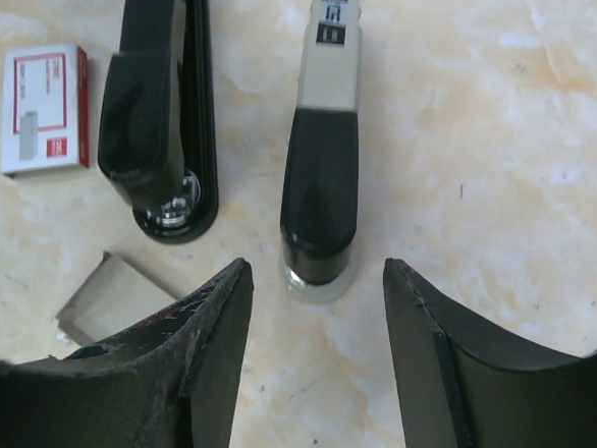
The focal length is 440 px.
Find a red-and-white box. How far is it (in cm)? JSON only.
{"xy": [45, 87], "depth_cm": 22.7}
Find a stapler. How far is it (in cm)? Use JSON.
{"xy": [156, 136], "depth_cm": 16.9}
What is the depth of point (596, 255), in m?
0.221
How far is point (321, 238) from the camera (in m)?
0.153
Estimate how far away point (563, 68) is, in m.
0.249
